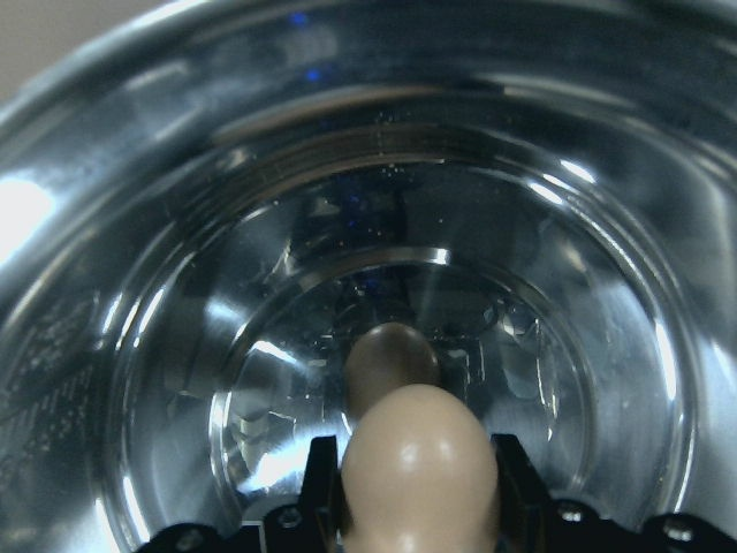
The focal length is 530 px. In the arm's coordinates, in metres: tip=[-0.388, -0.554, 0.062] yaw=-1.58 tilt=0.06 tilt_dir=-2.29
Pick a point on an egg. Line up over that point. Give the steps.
Egg: at (418, 471)
Spot straight below the gripper: (412, 469)
Offset right in the picture ≈ -0.003 m
Offset up in the picture ≈ 0.016 m
Picture right, in the arm's axes = (cos(yaw), sin(yaw)) = (cos(-1.58), sin(-1.58)) = (-0.009, -1.000)
Picture up, in the arm's axes = (-sin(yaw), cos(yaw)) = (1.000, -0.009)
Move = offset right * picture right + offset up * picture up = -0.003 * (-0.009, -1.000) + 0.016 * (1.000, -0.009) = (0.016, 0.003) m
Target = tip + move = (-0.388, -0.554) + (0.016, 0.003) = (-0.372, -0.551) m
Distance to move = sqrt(0.016^2 + 0.003^2) = 0.016 m
Lined up before moving (within 0.02 m)? 0.016 < 0.02, so yes
